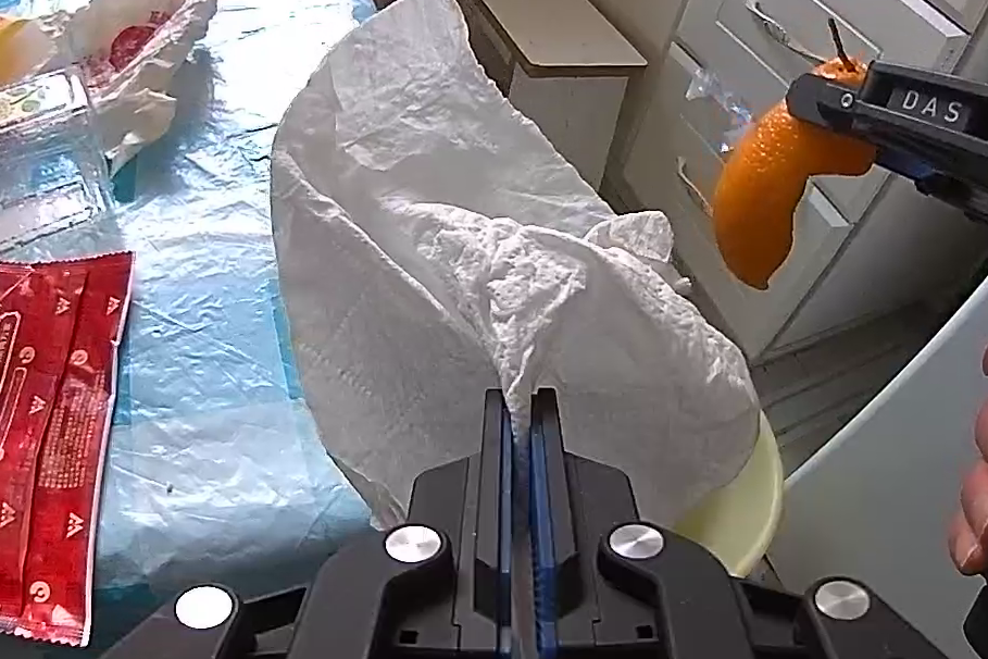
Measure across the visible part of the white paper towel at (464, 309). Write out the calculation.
True size ≈ 8.4 cm
Opposite edges: (314, 416), (608, 208)
Size in pixels = √((608 − 314)² + (416 − 208)²) = 360 px
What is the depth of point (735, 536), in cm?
43.9
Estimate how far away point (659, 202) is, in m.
0.862
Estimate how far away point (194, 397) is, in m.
0.203
